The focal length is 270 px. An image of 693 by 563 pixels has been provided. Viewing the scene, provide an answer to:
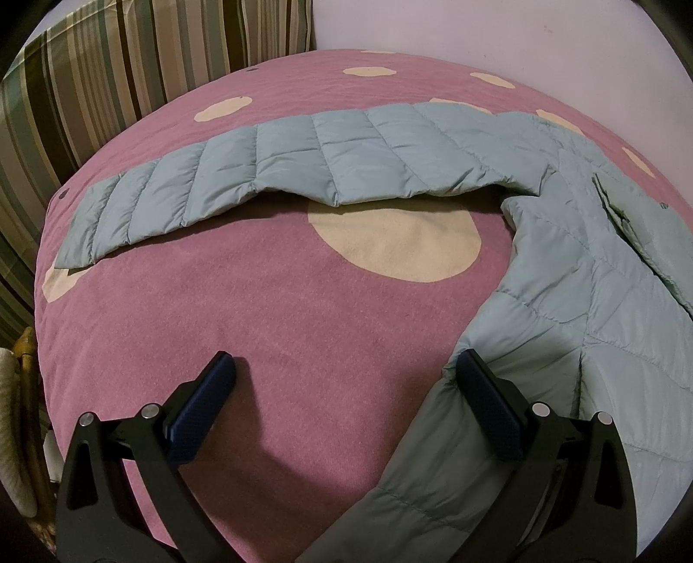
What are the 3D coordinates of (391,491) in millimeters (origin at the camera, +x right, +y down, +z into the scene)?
(16, 76, 74)

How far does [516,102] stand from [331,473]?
591mm

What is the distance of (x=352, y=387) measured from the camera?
10.0 centimetres

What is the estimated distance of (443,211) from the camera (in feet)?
0.514

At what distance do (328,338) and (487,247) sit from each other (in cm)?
10.4

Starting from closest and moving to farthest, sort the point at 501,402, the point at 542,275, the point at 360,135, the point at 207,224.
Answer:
1. the point at 501,402
2. the point at 542,275
3. the point at 207,224
4. the point at 360,135

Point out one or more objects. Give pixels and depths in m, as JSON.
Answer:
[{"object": "pink spotted bedspread", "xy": [269, 328], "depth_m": 0.116}, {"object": "pale blue-green quilted puffer jacket", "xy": [576, 277], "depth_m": 0.109}]

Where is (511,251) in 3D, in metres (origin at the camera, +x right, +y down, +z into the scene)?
(0.096, -0.017, 0.134)

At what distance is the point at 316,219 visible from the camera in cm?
15.5

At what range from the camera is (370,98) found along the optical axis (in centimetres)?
29.7

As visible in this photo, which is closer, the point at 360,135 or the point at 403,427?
the point at 403,427

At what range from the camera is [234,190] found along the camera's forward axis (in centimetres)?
15.6

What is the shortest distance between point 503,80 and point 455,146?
59.8 cm

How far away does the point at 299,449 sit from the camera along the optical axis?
8.6 cm

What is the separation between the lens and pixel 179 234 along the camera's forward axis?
15.4cm

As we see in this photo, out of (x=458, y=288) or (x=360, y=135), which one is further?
(x=360, y=135)

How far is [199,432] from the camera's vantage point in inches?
2.72

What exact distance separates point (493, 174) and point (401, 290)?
0.107 m
